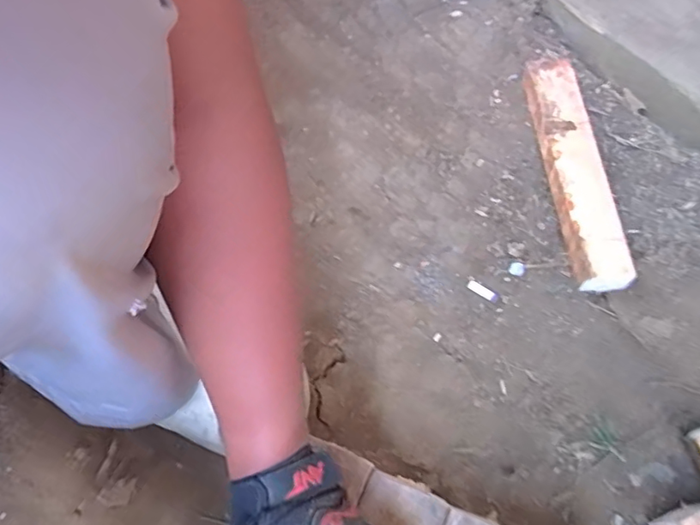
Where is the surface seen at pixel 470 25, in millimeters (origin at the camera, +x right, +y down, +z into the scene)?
(146, -286, 667)

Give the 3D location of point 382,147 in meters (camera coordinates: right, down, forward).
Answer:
(0.036, -0.127, 0.610)

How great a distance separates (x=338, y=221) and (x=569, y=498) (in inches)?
13.09

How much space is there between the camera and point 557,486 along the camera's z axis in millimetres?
467

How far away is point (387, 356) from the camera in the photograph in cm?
52.2

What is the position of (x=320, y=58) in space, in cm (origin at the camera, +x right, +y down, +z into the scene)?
(-3.3, -23.0, 62.3)

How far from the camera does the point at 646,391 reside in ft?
1.609

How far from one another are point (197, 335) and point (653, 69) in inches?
21.56

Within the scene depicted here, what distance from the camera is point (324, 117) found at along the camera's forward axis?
61.7cm

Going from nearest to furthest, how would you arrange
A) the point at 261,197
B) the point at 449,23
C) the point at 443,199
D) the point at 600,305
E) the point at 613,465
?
the point at 261,197 → the point at 613,465 → the point at 600,305 → the point at 443,199 → the point at 449,23

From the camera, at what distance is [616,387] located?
49.4 centimetres

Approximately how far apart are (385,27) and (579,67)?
0.237 metres

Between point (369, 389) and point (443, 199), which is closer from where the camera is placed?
point (369, 389)

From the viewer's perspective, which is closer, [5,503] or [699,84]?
[5,503]

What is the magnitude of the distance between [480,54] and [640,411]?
0.429 metres

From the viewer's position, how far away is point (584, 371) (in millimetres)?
503

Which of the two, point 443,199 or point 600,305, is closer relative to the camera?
point 600,305

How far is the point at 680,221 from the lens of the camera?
56.0cm

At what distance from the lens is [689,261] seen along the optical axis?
539mm

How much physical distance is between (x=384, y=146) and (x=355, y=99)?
0.068 meters

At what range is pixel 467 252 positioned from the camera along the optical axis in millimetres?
565

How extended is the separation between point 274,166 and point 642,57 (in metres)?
0.480

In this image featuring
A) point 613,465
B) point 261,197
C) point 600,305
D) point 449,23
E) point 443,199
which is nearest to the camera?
point 261,197
